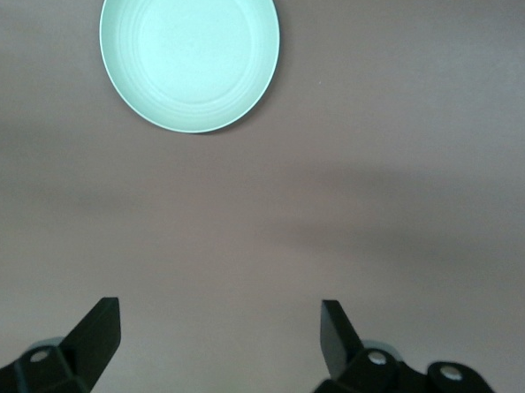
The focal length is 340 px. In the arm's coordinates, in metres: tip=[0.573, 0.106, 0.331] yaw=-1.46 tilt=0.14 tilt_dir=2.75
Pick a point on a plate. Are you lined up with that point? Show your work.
Plate: pixel (189, 35)
Where the gripper would land: (251, 168)
Offset right in the picture ≈ -0.081 m
Offset up in the picture ≈ 0.178 m
Picture right, in the arm's axes = (cos(yaw), sin(yaw)) = (cos(-1.46), sin(-1.46)) = (0.111, -0.994)
Picture up, in the arm's axes = (-sin(yaw), cos(yaw)) = (0.994, 0.111)
Move = offset right * picture right + offset up * picture up = -0.081 * (0.111, -0.994) + 0.178 * (0.994, 0.111) = (0.168, 0.100) m
Target = tip + move = (0.573, 0.106) + (0.168, 0.100) = (0.741, 0.206) m
Distance to move = sqrt(0.168^2 + 0.100^2) = 0.196 m
Lined up (within 0.02 m)? 0.196 >= 0.02, so no
